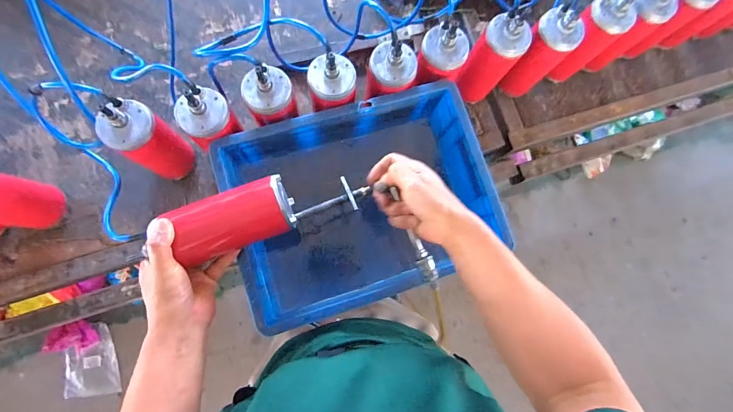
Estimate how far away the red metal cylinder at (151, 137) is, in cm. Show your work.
Endpoints: (98, 109), (195, 166)
Real size ≈ 18.0 cm
Size in the image = √((195 - 98)² + (166 - 109)²) = 113 px
Focal length ≈ 340 px
Depth = focal length × real size / size in the image = 340 × 18.0 / 113 = 54.2 cm
